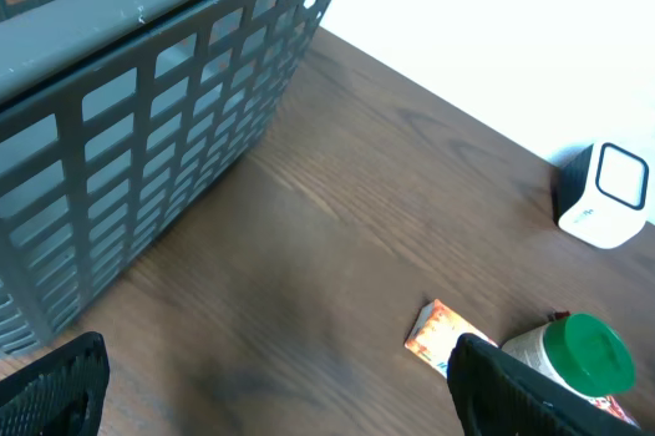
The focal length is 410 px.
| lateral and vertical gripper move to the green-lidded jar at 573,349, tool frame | 244 mm to the right, 173 mm down |
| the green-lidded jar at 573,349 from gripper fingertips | 347 mm |
